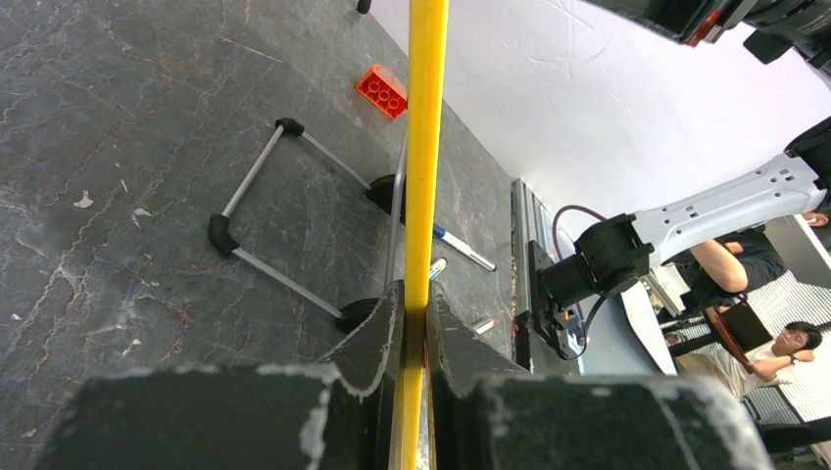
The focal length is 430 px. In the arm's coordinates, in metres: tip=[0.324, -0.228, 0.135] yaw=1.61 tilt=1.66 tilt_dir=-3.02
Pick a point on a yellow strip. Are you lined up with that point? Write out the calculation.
Yellow strip: at (419, 95)
Spot straight below the gripper: (244, 406)
Offset right in the image ≈ -0.054 m (measured parallel to the ground, though from here the point appears right of the landing spot)
Offset up in the image ≈ -0.018 m (measured parallel to the ground, though from here the point appears above the landing spot)
Image right, in the arm's axes = (cos(yaw), sin(yaw)) = (cos(1.61), sin(1.61)) = (-0.039, 0.999)
Image up, in the arm's axes = (-sin(yaw), cos(yaw)) = (-0.999, -0.039)
Move = offset right × image right + offset up × image up = -0.054 × (-0.039, 0.999) + (-0.018) × (-0.999, -0.039) = (0.020, -0.053) m
Goal = tip + move = (0.324, -0.228) + (0.020, -0.053) = (0.344, -0.281) m
Length of the move = √(0.020² + (-0.053)²) = 0.057 m
Lined up (within 0.02 m)? 0.057 ≥ 0.02, so no
